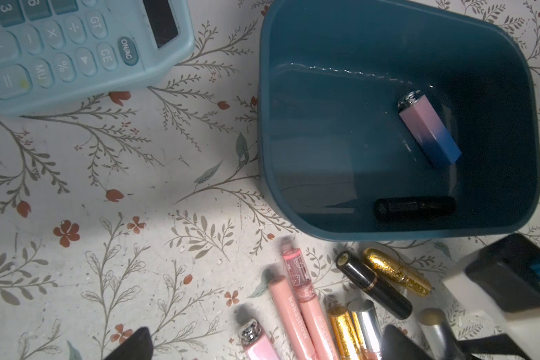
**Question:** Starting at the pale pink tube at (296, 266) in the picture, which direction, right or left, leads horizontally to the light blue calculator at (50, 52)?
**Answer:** left

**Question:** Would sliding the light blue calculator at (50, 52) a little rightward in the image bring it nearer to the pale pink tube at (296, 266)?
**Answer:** yes

